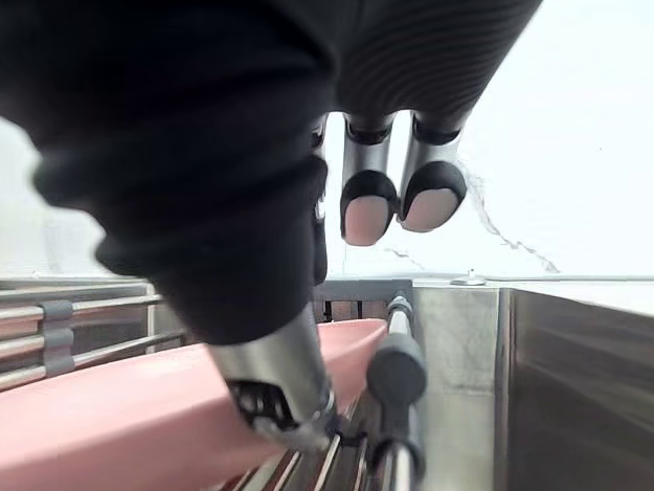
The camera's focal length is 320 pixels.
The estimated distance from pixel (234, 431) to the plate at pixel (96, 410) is 0.035 m.
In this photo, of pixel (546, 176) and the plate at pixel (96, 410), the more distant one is pixel (546, 176).
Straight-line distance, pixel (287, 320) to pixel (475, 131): 0.446 m.
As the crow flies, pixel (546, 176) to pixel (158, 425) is 0.472 m.
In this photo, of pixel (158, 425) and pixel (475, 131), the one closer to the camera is pixel (158, 425).
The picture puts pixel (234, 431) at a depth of 0.077 m.
